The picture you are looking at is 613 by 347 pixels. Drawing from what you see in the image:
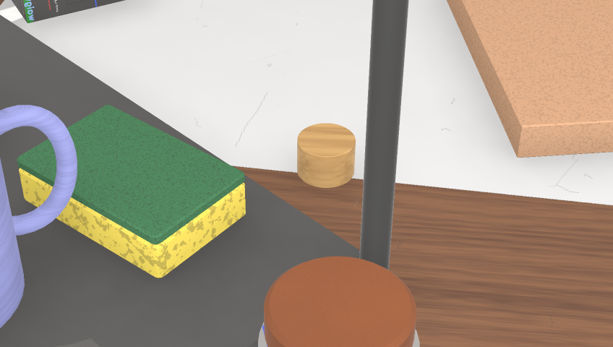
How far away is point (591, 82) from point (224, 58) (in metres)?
0.24

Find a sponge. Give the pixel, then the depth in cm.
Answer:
(139,190), 55.1 cm

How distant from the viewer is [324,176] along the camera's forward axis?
24.48 inches

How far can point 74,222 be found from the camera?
56.5cm

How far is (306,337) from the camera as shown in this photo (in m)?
0.38

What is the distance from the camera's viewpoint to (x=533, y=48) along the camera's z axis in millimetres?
709

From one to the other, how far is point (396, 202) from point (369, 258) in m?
0.08

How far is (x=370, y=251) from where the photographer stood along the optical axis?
54.1cm

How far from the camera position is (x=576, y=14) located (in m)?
0.74

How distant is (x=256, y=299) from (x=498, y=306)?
0.12m

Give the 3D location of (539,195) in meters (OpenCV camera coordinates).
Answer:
(0.134, 0.013, 0.624)

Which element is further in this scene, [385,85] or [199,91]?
[199,91]

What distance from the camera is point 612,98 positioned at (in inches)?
26.06

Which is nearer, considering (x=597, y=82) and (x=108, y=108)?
(x=108, y=108)

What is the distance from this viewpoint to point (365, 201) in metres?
0.53

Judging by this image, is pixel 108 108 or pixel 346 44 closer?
pixel 108 108

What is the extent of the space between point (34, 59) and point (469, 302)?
33.2cm

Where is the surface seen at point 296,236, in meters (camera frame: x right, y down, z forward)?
(-0.005, 0.033, 0.568)
